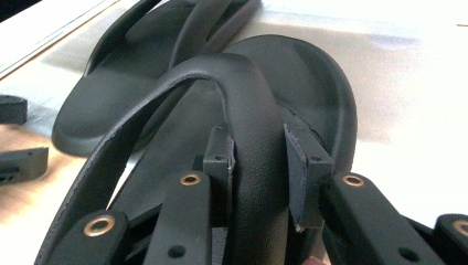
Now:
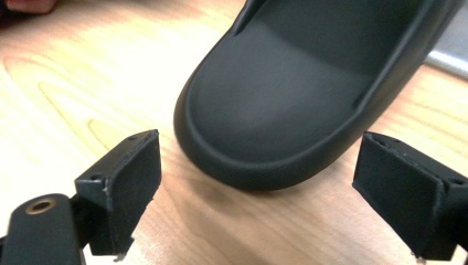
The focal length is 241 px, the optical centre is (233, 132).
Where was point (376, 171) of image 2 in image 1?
on the gripper
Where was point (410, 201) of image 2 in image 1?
on the gripper
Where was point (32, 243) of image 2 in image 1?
on the gripper
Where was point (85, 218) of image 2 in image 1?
on the gripper
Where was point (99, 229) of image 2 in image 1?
on the gripper
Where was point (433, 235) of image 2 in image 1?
on the gripper
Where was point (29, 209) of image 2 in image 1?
on the gripper
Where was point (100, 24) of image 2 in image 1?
out of view
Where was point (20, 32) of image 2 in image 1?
out of view
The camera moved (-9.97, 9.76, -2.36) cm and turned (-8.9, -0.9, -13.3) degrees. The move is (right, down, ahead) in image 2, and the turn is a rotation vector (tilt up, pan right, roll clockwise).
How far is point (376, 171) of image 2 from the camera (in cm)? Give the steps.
Same point in image 1: it moves with the camera, so can't triangulate
Estimated depth ≈ 8.2 cm
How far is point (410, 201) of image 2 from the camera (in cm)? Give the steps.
Same point in image 1: it moves with the camera, so can't triangulate
Estimated depth ≈ 6.9 cm
